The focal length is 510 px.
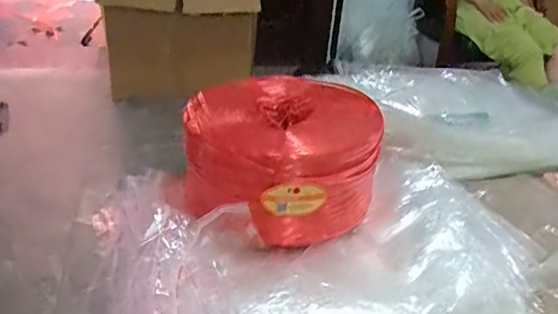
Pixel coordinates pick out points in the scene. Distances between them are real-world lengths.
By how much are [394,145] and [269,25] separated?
6.192 feet

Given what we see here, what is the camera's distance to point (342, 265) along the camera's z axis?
56.0cm

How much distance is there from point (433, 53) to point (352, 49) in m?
0.43

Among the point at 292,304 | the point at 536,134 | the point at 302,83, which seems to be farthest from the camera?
the point at 536,134

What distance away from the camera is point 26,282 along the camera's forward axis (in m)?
1.46

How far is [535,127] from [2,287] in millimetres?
1388

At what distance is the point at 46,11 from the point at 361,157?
7.658 ft

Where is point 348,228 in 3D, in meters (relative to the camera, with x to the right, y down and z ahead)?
(0.087, 0.089, 0.635)

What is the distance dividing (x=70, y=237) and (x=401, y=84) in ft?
3.56

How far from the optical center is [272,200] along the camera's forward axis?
570 millimetres

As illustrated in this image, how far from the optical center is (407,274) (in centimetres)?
56.0

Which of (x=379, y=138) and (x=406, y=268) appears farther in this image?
(x=379, y=138)

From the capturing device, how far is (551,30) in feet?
8.02

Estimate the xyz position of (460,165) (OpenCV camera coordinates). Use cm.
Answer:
(27.7, 1.4, 78.3)

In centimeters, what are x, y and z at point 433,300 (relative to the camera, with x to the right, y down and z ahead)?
(15.8, 14.7, 52.5)

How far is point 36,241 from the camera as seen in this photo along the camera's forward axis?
1.54 m

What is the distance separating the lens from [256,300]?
1.625 ft

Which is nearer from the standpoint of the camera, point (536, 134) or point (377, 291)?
point (377, 291)

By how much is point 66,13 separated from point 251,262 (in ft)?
7.68

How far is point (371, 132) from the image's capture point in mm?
630

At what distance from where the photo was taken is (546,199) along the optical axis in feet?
2.42

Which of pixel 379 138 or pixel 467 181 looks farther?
pixel 467 181

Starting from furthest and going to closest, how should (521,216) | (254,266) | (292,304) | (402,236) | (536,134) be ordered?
(536,134) > (521,216) > (402,236) > (254,266) > (292,304)
